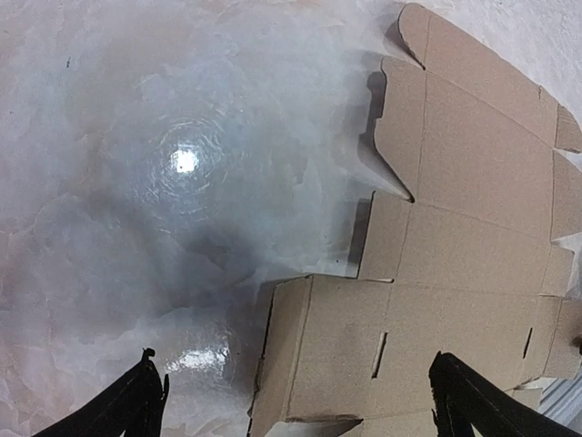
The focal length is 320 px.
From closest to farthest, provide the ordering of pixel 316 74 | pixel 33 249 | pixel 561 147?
pixel 33 249 → pixel 316 74 → pixel 561 147

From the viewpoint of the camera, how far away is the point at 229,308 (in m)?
0.15

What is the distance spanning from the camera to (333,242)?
0.17 meters

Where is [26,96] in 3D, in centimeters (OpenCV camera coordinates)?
(-14.2, -6.6, 12.2)

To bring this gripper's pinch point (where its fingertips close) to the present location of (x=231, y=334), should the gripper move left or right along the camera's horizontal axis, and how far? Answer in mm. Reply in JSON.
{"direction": "left", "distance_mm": 32}

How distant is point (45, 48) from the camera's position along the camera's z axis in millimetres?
123

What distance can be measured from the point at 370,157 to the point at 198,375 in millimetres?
152

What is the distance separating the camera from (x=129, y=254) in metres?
0.14

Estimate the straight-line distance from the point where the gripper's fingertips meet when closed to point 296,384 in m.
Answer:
0.08

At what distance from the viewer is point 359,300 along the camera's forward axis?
0.17 metres

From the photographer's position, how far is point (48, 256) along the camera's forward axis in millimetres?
129

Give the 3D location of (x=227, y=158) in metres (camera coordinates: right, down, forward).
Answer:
(-0.032, -0.030, 0.154)

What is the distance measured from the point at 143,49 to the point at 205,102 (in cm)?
4.7

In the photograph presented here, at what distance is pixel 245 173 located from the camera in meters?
0.16

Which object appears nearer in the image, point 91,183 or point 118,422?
point 118,422

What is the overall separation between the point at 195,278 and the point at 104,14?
155 millimetres

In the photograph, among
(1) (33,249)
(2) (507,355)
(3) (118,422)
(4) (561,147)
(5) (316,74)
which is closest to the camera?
(3) (118,422)

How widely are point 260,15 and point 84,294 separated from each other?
0.18 metres

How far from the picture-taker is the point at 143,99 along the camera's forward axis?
142 mm

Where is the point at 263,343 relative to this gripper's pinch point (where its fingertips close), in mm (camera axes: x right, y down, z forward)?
(-16, 15, 66)

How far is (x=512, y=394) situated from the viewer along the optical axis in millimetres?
221

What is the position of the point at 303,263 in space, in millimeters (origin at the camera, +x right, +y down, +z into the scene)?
(6, 23, 166)

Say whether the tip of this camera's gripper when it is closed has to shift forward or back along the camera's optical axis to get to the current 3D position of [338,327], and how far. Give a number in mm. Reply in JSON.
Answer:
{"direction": "forward", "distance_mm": 77}

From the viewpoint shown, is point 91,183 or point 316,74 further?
point 316,74

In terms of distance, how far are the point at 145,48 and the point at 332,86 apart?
105 mm

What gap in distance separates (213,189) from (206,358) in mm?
86
